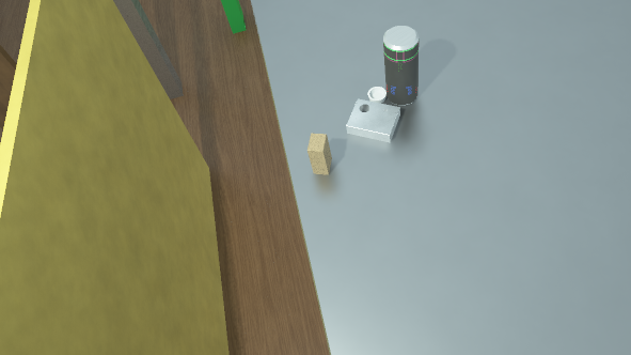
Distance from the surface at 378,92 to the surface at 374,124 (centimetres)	8.5
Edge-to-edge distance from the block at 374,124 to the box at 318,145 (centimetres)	5.3
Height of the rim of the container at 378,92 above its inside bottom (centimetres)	1.0
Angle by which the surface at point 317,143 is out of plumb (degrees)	89
